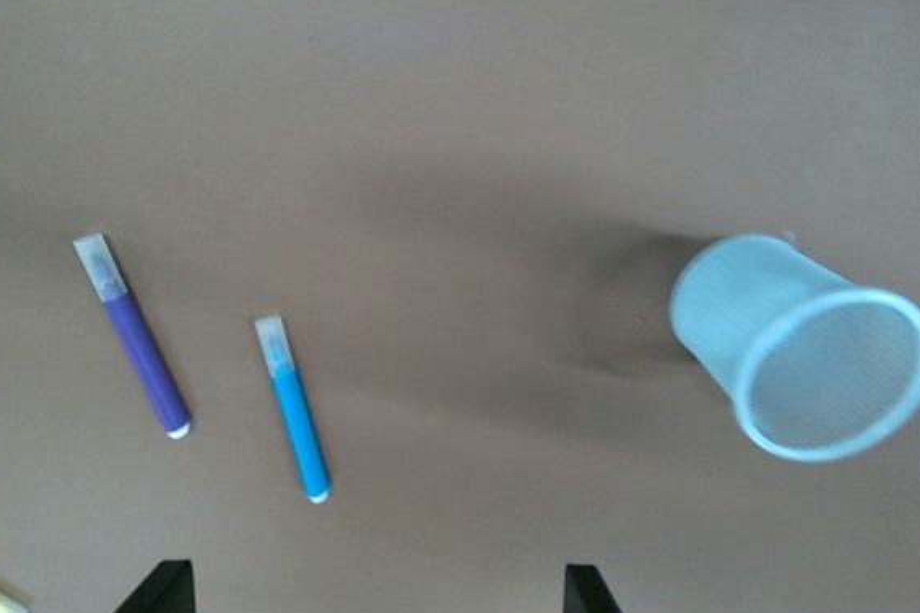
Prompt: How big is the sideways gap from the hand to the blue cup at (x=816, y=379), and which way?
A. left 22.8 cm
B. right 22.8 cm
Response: B

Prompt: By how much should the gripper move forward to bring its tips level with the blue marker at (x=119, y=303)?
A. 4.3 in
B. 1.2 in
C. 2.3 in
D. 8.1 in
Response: D

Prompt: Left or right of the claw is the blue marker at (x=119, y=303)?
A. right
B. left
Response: B

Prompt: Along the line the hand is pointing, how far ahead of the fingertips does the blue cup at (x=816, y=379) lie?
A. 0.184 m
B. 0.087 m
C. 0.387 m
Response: A

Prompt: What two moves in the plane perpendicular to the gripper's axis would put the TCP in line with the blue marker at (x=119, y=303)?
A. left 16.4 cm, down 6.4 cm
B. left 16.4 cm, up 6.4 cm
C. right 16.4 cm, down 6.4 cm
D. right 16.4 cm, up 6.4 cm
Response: B

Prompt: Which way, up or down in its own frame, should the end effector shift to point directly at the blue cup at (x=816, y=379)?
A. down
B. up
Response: B

